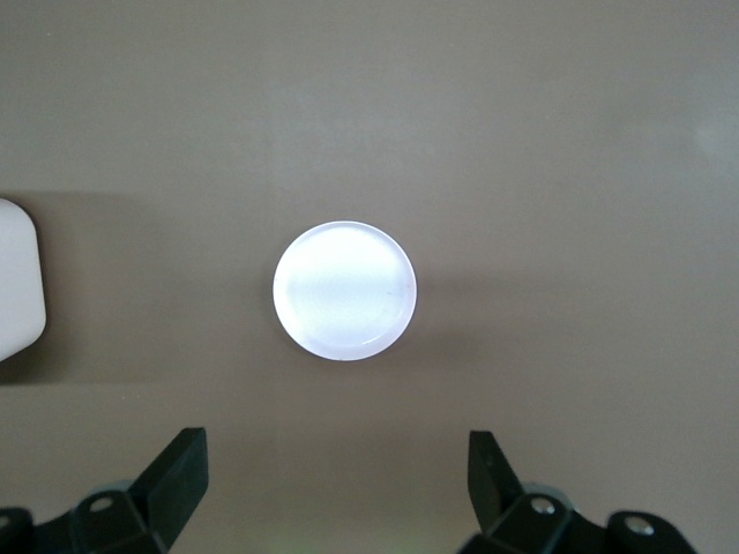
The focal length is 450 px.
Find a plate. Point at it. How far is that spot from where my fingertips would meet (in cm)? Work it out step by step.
Where the fingertips would meet: at (343, 441), depth ≈ 16.4 cm
Plate: at (344, 277), depth ≈ 59.2 cm
Forward = object depth - fingertip depth = 59.2 - 16.4 = 42.8 cm
Right of the fingertips ≈ -2.6 cm
Down from the fingertips ≈ -6.2 cm
Distance = √(forward² + right² + down²) = √(42.8² + (-2.6)² + (-6.2)²) = 43.3 cm
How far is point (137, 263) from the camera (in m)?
0.58
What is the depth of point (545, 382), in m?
0.63
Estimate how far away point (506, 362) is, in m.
0.62
